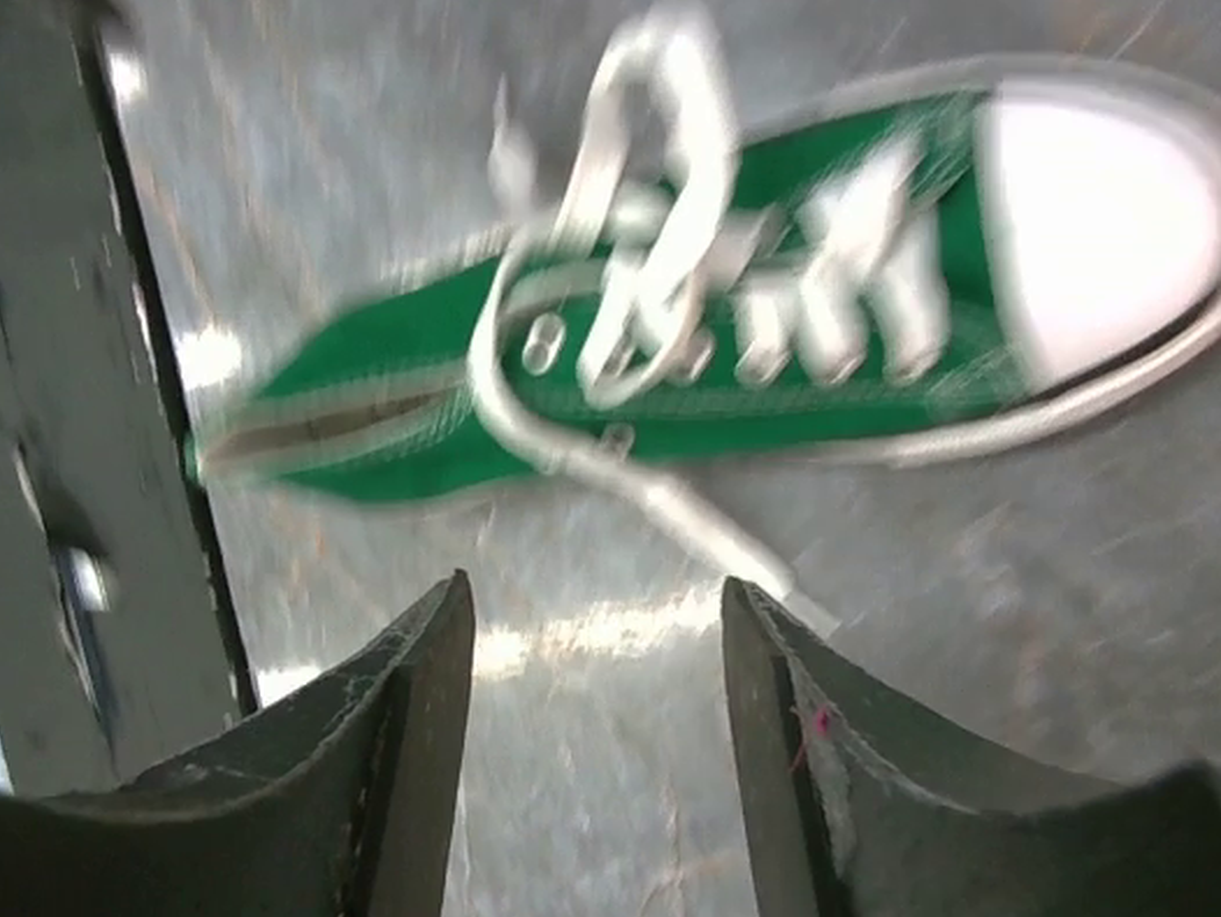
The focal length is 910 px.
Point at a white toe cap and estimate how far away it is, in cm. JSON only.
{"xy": [1106, 226], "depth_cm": 19.8}
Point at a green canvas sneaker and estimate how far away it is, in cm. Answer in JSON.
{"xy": [955, 261], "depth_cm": 20.5}
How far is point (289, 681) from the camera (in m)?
0.318
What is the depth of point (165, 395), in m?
0.322
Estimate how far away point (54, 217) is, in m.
0.327
